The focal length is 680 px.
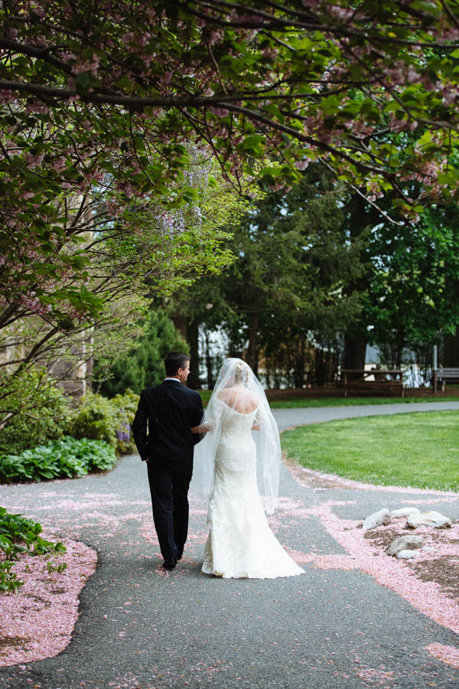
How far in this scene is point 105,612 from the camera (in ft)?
16.0

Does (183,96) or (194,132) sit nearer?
(183,96)

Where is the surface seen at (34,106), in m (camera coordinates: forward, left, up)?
(4.29, 1.23, 1.49)

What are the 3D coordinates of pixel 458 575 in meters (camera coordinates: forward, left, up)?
(5.61, -1.88, -1.89)

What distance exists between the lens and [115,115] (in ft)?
15.5

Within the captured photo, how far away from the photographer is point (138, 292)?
698cm

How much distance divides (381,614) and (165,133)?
3592 mm

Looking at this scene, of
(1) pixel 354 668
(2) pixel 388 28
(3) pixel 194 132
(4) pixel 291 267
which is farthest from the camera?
(4) pixel 291 267

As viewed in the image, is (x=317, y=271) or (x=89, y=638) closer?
(x=89, y=638)

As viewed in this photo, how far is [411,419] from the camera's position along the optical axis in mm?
18891

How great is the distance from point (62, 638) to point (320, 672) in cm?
168

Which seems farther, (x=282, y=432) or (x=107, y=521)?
(x=282, y=432)

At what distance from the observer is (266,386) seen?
30.7 meters

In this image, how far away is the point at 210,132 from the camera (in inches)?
160

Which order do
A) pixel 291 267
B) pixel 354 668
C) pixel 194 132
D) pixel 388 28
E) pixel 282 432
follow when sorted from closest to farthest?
pixel 388 28 < pixel 354 668 < pixel 194 132 < pixel 282 432 < pixel 291 267

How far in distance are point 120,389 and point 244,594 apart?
532 inches

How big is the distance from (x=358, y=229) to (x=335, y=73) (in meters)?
24.8

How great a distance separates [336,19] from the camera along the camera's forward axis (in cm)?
283

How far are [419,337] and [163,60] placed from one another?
24.7 meters

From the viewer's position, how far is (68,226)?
8.02 meters

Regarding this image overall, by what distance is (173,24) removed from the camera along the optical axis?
407 cm

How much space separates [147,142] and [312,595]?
3.58 meters

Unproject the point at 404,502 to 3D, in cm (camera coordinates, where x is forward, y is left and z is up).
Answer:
(879, -224, -203)
